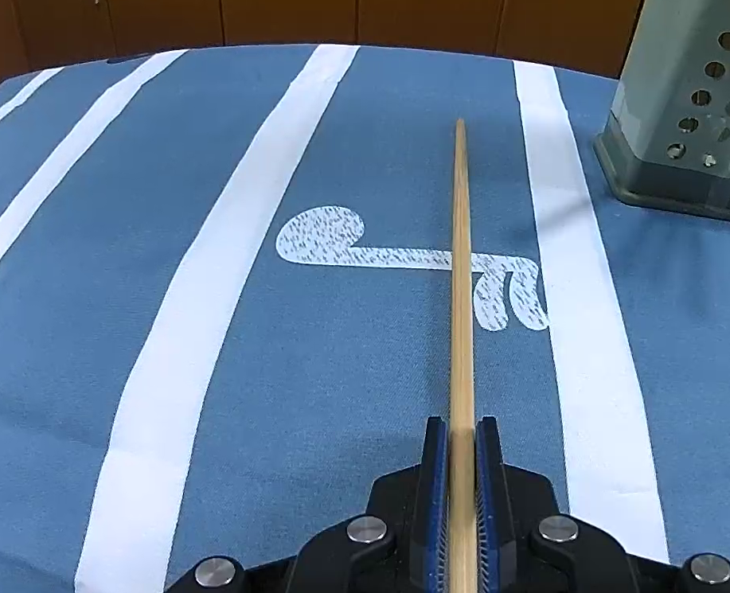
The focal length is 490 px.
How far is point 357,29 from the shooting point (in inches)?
46.22

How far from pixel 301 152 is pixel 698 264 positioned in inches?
7.14

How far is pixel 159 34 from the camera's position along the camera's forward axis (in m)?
1.19

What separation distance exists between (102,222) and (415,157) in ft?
0.47

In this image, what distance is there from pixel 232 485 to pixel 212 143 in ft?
0.55

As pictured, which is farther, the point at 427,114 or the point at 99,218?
the point at 427,114

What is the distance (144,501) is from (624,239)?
0.19 metres

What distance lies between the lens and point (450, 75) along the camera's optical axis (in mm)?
273

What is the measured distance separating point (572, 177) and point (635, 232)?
41 mm

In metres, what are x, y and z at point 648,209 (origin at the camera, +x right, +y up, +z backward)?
(0.126, 0.041, -0.193)

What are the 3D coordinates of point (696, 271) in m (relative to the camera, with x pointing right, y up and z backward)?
(0.134, 0.011, -0.167)

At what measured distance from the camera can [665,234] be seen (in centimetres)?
18.2

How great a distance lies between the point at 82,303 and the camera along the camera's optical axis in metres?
0.16

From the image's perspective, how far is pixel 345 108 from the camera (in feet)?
0.80

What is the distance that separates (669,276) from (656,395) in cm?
5.9

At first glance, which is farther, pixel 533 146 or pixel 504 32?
pixel 504 32

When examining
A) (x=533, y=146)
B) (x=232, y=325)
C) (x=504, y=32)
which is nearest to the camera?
(x=232, y=325)

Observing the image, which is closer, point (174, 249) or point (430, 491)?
point (430, 491)

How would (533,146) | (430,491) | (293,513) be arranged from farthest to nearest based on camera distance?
(533,146), (293,513), (430,491)

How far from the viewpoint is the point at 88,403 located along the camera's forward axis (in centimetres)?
13.5

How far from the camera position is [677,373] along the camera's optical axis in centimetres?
13.6

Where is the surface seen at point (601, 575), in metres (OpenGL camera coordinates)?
(0.033, -0.041, -0.057)

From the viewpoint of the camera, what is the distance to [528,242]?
0.18 meters
